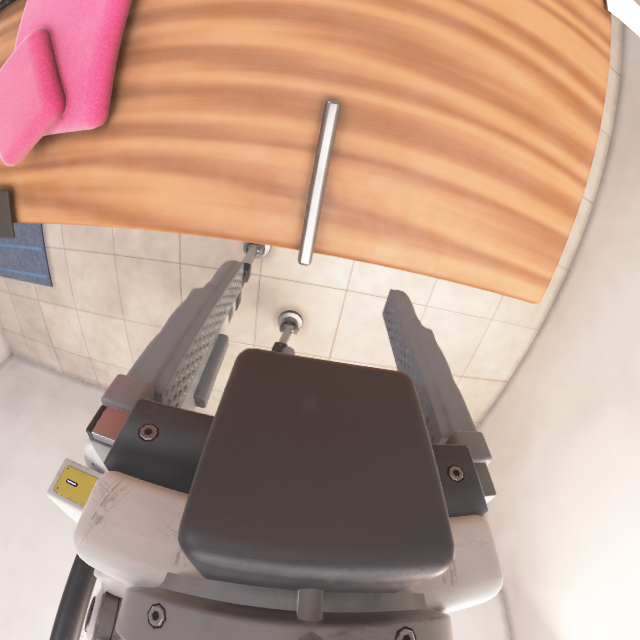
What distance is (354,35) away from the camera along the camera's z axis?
0.183 meters

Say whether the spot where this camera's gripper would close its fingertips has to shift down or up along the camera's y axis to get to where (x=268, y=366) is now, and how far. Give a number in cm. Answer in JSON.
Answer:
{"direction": "down", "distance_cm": 2.5}

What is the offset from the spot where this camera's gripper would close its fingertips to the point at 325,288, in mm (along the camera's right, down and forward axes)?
(23, -97, 943)

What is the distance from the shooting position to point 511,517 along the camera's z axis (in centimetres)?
101.4

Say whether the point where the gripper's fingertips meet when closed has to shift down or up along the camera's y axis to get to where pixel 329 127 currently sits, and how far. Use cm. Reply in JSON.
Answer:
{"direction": "up", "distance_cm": 14.5}

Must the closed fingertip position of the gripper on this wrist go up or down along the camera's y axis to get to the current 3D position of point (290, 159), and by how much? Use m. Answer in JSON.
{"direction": "up", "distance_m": 0.126}

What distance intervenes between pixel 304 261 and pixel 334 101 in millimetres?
152

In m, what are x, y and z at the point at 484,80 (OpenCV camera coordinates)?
(0.153, -0.222, 0.193)

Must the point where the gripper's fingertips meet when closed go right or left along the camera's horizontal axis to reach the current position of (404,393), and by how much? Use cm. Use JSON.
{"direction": "right", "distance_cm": 1.6}

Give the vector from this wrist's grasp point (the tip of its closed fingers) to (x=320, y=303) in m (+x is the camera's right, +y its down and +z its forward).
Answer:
(0.005, -0.044, 0.977)

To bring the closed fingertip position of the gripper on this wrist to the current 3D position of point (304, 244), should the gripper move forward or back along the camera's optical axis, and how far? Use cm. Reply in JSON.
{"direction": "forward", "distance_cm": 11.3}

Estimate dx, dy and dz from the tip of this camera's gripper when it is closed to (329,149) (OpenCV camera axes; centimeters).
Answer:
(1.1, -12.8, 6.7)

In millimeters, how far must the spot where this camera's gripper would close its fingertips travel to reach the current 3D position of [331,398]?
128

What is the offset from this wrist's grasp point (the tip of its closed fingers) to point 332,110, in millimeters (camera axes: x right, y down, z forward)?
(13, -158, 47)

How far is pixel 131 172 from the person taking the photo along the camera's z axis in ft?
0.815

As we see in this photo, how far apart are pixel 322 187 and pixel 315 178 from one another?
0.40 inches

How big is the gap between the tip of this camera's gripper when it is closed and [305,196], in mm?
138

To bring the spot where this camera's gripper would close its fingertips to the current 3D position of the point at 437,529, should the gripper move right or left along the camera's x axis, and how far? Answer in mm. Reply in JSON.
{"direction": "right", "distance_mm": 16}

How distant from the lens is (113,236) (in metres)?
1.003
